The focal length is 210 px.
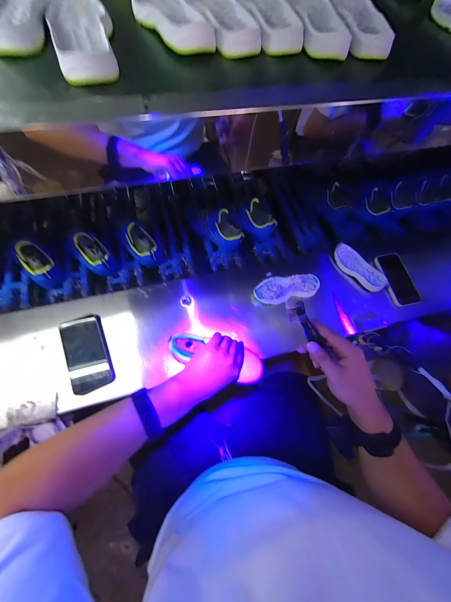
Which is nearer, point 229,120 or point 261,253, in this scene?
point 229,120

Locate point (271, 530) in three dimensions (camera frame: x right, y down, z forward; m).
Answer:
(0.057, 0.282, 0.263)

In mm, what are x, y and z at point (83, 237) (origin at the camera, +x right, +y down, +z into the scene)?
(-344, -154, 519)

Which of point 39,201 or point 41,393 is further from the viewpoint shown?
point 39,201

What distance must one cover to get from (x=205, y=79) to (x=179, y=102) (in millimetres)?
54

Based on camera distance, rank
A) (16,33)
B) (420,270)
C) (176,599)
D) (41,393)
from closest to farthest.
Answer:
(176,599), (16,33), (41,393), (420,270)

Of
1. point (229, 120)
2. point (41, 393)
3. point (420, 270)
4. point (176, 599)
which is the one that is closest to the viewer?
point (176, 599)

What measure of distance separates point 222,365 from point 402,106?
1050 mm

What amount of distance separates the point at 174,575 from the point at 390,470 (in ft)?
1.095

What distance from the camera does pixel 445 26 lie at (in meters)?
0.453

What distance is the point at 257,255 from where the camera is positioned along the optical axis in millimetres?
657

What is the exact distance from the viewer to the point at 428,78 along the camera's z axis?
53.9cm

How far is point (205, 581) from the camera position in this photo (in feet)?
0.726

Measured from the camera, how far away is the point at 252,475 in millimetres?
362

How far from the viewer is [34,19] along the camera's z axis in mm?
299

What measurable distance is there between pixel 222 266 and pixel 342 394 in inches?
16.64

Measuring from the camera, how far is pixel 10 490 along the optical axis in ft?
0.692

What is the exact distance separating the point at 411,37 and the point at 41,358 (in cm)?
109.5

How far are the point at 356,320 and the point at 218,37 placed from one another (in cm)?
61.3

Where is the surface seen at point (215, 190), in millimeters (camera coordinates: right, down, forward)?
(-35, -374, 725)

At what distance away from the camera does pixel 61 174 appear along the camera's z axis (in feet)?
2.497

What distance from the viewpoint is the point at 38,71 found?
11.15 inches

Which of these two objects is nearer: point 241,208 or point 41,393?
point 41,393
